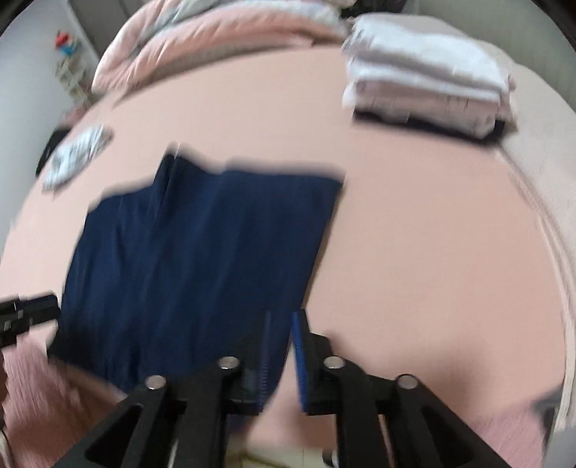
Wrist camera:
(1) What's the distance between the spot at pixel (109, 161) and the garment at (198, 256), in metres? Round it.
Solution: 0.45 m
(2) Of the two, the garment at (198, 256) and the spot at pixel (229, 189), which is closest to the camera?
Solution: the garment at (198, 256)
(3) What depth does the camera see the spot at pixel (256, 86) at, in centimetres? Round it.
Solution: 45 cm
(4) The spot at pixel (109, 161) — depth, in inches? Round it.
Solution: 18 in
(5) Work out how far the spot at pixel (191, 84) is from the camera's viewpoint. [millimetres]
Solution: 565 mm
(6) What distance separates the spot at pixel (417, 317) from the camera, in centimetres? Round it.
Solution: 18 cm
